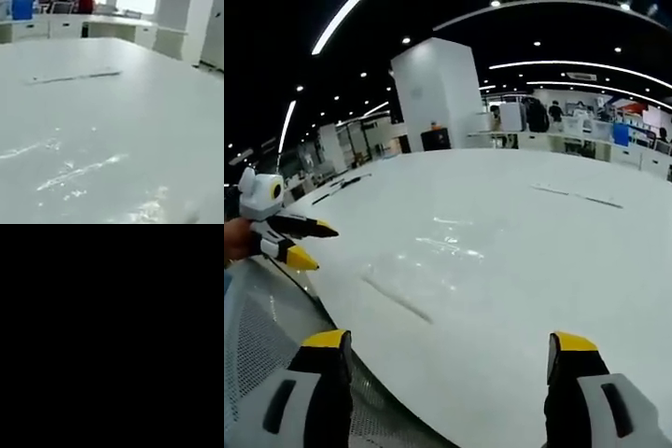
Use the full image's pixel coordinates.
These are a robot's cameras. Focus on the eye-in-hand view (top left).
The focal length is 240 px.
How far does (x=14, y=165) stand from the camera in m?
0.298

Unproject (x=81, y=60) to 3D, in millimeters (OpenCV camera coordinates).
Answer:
(-103, -184, 829)

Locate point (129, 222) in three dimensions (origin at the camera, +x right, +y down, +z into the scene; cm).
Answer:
(2.0, 11.7, 23.9)

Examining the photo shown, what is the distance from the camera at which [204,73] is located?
0.960 m

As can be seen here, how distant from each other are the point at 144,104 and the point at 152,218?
0.324 m

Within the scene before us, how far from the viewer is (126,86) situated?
631mm

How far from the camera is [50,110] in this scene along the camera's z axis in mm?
454

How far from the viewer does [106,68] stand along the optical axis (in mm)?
767

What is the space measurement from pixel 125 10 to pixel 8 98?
544.6cm

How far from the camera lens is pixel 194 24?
428.9 centimetres

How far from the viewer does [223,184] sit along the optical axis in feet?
1.051

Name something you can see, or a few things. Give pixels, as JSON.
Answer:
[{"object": "clear plastic zip bag", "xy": [100, 214]}]

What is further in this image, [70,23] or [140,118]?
[70,23]

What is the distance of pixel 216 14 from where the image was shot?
186.04 inches

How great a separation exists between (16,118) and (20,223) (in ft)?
0.767

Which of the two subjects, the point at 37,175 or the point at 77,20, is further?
the point at 77,20

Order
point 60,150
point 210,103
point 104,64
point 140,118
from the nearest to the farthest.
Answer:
1. point 60,150
2. point 140,118
3. point 210,103
4. point 104,64
